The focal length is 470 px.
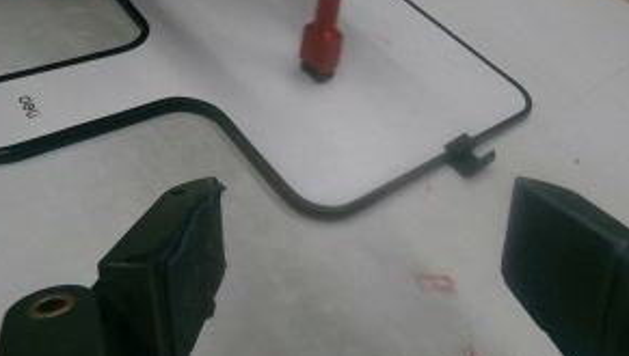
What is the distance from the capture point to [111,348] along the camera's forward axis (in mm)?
63

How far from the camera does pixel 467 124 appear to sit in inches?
8.91

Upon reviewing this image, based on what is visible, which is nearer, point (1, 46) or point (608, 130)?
point (1, 46)

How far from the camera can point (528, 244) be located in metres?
0.093

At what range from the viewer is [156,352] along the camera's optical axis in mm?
71

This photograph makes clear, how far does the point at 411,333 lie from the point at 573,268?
0.082 m

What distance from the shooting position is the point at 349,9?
0.901 feet

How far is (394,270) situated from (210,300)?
0.090 meters

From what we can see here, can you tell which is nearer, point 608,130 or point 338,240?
point 338,240

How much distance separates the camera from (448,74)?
0.252 m

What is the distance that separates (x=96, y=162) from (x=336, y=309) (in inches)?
4.03

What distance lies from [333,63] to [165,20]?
0.281ft

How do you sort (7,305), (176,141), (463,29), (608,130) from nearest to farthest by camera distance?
(7,305)
(176,141)
(608,130)
(463,29)

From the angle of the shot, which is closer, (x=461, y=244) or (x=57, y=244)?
(x=57, y=244)

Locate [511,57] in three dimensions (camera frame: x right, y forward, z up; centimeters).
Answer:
(12.0, 28.6, 7.4)

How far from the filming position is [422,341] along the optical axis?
0.499ft

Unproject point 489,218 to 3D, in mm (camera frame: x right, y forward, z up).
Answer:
(74, 194, -17)

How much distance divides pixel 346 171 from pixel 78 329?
5.40 inches

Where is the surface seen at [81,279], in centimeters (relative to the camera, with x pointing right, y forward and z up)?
(-7.2, 14.5, -3.1)

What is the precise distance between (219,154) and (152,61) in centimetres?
5.9

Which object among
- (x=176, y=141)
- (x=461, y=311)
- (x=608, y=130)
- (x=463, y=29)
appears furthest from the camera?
(x=463, y=29)

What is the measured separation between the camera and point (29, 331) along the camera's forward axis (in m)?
0.063

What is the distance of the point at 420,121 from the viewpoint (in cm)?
22.1
